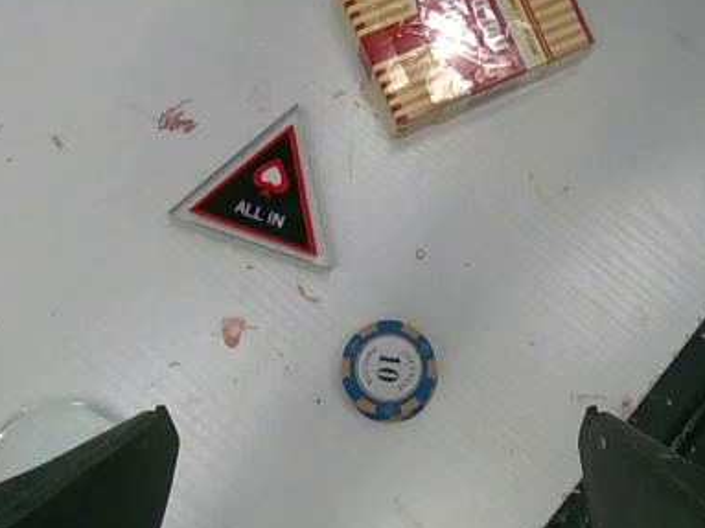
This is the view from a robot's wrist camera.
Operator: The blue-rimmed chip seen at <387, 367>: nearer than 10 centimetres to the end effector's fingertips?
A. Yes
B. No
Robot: B.
